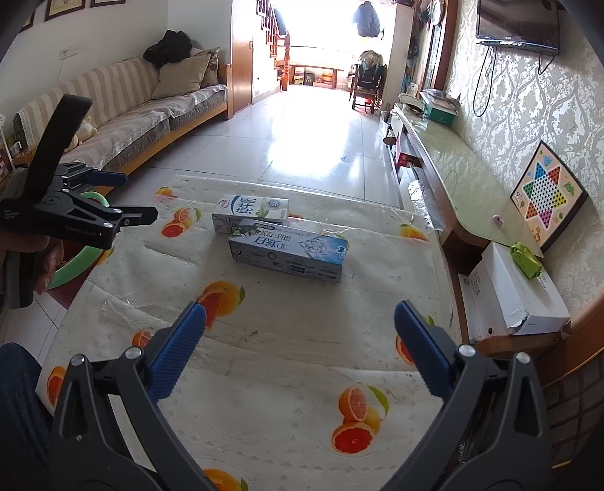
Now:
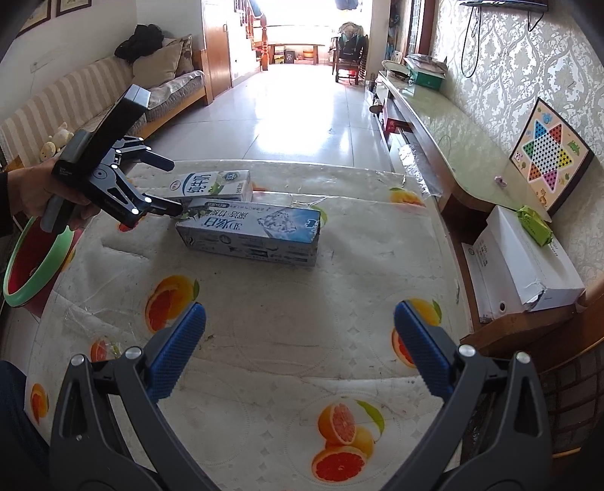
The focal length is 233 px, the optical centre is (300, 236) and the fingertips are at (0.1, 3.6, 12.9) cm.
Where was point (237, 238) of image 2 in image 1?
[282, 256]
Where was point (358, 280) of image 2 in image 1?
[372, 296]
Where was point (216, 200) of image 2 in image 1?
[263, 223]
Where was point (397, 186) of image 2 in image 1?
[406, 222]
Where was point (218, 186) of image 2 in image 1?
[264, 210]
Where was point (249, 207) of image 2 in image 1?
[292, 232]
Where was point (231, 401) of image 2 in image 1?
[271, 384]
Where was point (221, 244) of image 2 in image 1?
[266, 259]
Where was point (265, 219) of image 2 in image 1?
[305, 243]
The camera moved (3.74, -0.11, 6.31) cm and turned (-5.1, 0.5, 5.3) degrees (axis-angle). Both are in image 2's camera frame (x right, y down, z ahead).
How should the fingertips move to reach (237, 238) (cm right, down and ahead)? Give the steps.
Same point in image 1: (282, 256)
Lens distortion: small
With the camera's turn undone = (282, 256) rotated by (5.1, -0.5, -5.3) degrees = (281, 237)
Shift in x = 281 - 237 = 44 px
Pixels from centre = 281 - 300 = -19 px
Depth = (focal length * move right - pixels from centre * move ahead) / shift = (233 * 3.74 - (-19) * 6.31) / 44 = (871.42 - (-119.89)) / 44 = 991.31 / 44 = 22.5 cm
Right of the camera ~ -6.3 cm
Down from the camera ~ 0.2 cm
Offset = (right, down, depth) - fingertips = (-6.3, 0.2, 22.5) - (0.1, 3.6, 12.9) = (-6.4, -3.4, 9.6) cm
Between the fingers? no
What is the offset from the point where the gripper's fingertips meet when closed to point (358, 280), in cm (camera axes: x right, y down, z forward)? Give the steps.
Same point in image 1: (372, 296)
Lens distortion: too large to triangulate
Depth ~ 22.3 cm
Right of the camera ~ 5.7 cm
Down from the camera ~ 4.3 cm
Offset = (right, down, depth) - fingertips = (5.7, 4.3, 22.3) - (0.1, 3.6, 12.9) = (5.6, 0.7, 9.4) cm
Between the fingers? no
